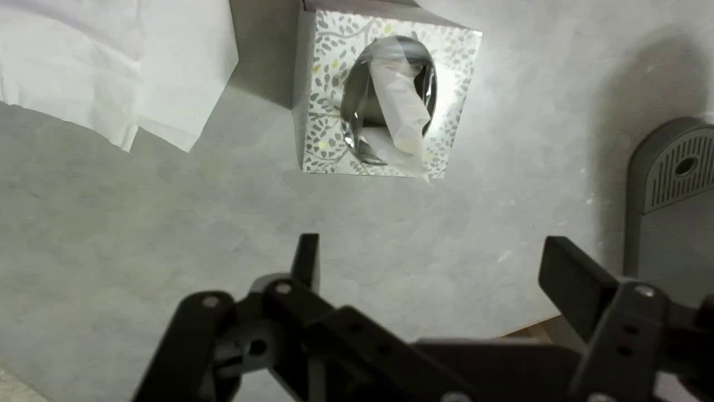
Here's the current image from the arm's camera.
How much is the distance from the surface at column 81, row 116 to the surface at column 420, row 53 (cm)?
31.4 cm
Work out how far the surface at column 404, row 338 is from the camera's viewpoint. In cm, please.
61.6 cm
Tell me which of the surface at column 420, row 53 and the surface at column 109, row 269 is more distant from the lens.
the surface at column 109, row 269
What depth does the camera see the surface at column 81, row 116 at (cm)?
37.5 cm
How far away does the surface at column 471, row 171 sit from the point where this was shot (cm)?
48.2 cm
